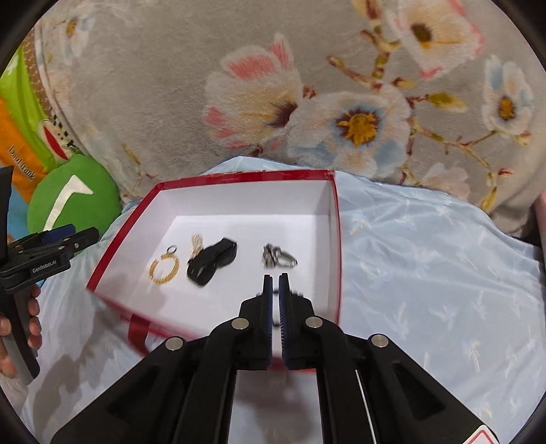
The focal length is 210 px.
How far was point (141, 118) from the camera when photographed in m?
0.315

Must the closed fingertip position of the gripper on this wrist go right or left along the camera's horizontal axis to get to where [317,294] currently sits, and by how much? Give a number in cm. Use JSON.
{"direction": "right", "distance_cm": 5.4}

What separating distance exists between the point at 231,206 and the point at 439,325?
388 millimetres

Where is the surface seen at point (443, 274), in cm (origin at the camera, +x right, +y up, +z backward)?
(25.8, -6.9, -24.1)

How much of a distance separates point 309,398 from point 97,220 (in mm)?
640

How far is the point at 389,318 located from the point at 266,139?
1.097 ft

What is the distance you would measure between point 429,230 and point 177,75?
18.98 inches

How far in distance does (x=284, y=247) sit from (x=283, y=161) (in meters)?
0.164

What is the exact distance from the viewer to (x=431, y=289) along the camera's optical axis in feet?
0.774

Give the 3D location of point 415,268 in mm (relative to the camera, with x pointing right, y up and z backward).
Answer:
(209, -59, -260)

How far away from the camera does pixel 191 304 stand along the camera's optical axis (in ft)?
0.899

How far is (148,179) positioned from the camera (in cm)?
44.8

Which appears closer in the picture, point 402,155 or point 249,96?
point 249,96

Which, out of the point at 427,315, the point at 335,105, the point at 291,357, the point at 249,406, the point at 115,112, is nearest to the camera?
the point at 291,357

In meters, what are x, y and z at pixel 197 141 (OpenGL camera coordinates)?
(-0.148, 0.168, -0.362)

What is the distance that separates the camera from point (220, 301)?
0.890 ft

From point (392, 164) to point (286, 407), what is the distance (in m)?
0.409

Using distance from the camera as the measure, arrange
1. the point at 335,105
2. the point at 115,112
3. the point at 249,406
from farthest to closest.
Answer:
the point at 115,112
the point at 335,105
the point at 249,406

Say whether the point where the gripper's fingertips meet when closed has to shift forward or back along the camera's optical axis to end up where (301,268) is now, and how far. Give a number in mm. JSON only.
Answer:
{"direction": "forward", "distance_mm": 160}

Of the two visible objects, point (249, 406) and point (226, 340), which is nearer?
point (226, 340)

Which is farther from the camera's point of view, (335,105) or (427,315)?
(335,105)

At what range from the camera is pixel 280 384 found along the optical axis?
0.188 metres

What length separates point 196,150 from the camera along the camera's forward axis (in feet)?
1.250

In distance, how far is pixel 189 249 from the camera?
0.347 meters

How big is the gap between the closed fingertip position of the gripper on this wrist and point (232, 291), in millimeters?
169

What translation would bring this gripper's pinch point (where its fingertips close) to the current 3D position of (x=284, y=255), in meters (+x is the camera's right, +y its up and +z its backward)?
(0.013, -0.001, -0.171)

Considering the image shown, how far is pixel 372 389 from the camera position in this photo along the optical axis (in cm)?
4.8
